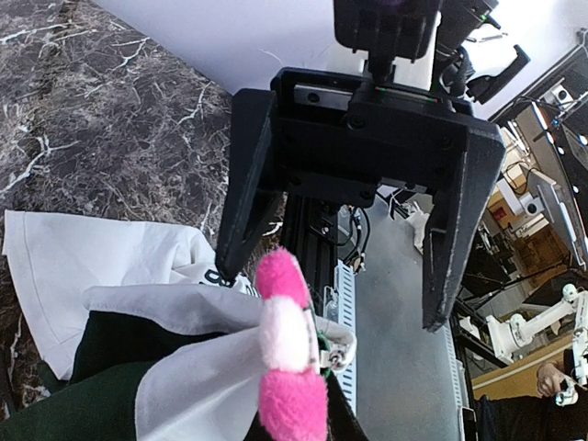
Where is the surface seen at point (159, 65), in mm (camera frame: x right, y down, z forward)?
(-246, -290, 514)

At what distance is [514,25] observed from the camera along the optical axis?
18.91 inches

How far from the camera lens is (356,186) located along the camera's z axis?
0.162 metres

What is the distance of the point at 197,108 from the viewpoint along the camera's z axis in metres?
0.523

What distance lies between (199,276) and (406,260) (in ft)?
1.918

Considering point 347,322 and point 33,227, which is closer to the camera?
point 33,227

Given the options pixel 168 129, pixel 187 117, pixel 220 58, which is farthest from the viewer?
pixel 220 58

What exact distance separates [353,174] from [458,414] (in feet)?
2.191

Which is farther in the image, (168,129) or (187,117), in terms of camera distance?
(187,117)

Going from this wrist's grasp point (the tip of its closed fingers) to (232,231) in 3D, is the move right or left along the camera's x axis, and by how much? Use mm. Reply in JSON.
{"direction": "left", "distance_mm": 23}

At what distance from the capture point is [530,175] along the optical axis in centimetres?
60.8

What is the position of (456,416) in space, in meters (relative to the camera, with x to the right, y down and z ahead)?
(0.358, 0.423, 0.519)

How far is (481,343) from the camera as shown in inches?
30.00

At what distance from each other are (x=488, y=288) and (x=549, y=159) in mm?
2470

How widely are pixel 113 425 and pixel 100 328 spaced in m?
0.061

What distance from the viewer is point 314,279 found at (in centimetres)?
47.3

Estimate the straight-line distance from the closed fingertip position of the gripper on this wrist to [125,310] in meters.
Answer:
0.099

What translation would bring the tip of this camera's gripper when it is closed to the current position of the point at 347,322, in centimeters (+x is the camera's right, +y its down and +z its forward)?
(8.8, 10.4, 37.2)

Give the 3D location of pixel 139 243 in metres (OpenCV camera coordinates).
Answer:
(-0.156, 0.025, 0.303)

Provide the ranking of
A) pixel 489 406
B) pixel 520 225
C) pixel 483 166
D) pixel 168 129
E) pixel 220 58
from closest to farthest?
pixel 483 166 < pixel 168 129 < pixel 220 58 < pixel 489 406 < pixel 520 225

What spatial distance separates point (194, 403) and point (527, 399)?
1.095m

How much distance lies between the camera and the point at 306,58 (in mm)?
620

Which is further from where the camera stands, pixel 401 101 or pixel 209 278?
pixel 209 278

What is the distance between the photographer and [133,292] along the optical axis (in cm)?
14.3

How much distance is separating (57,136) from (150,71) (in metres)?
0.252

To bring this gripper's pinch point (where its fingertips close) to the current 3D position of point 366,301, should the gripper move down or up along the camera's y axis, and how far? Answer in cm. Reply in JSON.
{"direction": "down", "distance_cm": 9.0}

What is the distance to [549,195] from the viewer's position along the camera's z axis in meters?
0.474
